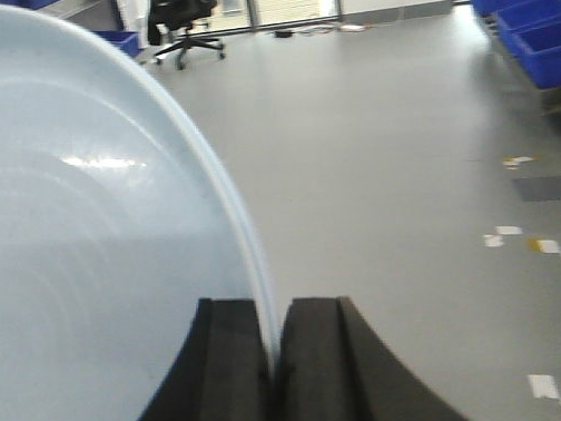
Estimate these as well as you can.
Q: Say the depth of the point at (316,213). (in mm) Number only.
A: 2100
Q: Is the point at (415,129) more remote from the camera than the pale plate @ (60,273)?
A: Yes.
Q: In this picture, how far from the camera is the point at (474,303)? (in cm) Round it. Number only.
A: 155
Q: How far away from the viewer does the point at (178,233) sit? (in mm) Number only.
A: 318
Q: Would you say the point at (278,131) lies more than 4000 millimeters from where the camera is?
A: No.
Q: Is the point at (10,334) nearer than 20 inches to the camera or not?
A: Yes.
